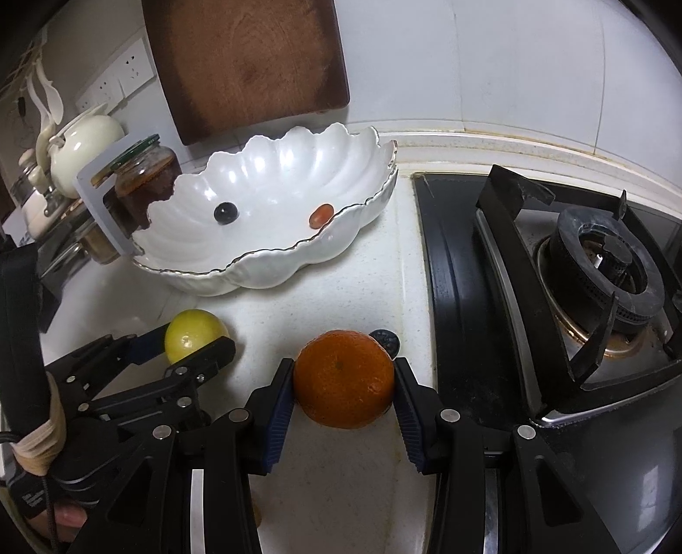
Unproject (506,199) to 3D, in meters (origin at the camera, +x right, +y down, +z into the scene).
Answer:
(0.139, -0.068, 0.190)

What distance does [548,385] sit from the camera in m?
0.096

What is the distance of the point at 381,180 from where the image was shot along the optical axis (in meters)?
0.234

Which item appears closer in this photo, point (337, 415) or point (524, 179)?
point (337, 415)

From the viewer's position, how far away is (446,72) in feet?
0.822

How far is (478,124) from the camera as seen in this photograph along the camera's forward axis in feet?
0.966

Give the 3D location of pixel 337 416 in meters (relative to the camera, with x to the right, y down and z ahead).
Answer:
(-0.001, 0.053, 0.093)

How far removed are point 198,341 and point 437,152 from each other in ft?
1.176

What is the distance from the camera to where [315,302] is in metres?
0.205

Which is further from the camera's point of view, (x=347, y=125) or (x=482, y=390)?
(x=347, y=125)

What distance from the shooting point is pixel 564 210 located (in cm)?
15.9

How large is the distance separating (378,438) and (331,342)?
0.238 feet

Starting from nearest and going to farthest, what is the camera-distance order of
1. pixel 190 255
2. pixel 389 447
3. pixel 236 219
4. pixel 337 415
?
pixel 337 415 < pixel 389 447 < pixel 190 255 < pixel 236 219

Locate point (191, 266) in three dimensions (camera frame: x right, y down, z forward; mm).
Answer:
(-151, -12, 240)

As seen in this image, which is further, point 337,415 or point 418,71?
point 418,71

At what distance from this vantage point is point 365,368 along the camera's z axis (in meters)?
0.098

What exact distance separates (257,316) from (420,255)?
0.143m

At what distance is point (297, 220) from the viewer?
0.272m

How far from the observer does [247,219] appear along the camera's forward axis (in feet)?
0.972

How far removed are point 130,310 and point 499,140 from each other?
525 mm

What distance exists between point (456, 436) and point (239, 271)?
139 millimetres

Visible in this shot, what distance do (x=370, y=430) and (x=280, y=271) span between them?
0.373 ft

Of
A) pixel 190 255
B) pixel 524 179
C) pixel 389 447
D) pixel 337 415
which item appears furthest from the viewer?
pixel 190 255
